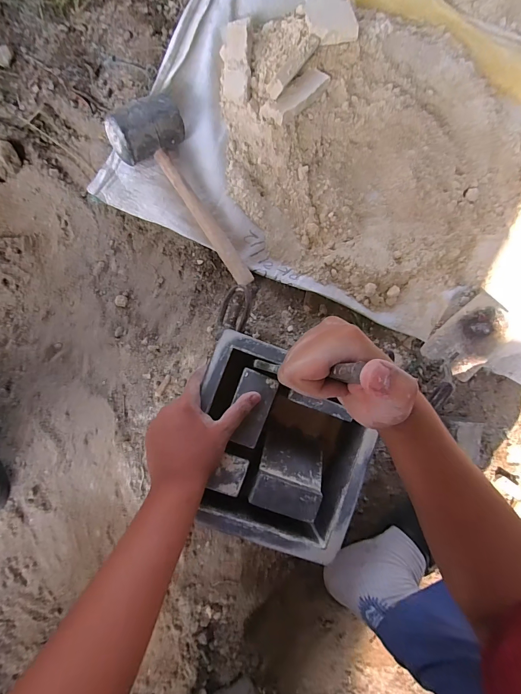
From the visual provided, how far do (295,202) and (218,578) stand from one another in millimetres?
609

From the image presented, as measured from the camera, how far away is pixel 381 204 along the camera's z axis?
1.900 ft

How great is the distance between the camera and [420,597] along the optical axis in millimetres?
440

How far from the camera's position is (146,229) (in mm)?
543

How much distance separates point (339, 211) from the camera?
555 mm

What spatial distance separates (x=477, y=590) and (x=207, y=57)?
2.403 feet

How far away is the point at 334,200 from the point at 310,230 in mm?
60

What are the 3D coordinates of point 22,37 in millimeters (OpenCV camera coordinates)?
(-351, -455, 503)

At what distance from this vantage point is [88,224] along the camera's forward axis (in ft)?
1.734

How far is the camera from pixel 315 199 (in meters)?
0.545

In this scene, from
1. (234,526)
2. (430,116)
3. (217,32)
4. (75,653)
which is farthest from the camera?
(430,116)

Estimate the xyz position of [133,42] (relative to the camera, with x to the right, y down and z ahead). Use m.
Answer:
(-0.193, -0.464, 0.521)

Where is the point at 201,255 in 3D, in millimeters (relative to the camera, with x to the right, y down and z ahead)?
(-93, -145, 543)

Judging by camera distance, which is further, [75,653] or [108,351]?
[108,351]

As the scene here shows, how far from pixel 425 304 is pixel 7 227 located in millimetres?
675

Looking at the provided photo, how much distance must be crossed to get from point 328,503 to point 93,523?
369mm

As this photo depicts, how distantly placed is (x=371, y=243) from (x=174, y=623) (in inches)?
26.79

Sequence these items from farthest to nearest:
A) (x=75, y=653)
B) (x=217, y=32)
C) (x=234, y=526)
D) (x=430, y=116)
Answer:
(x=430, y=116) → (x=217, y=32) → (x=234, y=526) → (x=75, y=653)

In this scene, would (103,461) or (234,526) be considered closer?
(234,526)

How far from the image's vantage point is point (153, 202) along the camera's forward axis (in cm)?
51.6

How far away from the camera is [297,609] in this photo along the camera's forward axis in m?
0.578

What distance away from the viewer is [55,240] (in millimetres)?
524
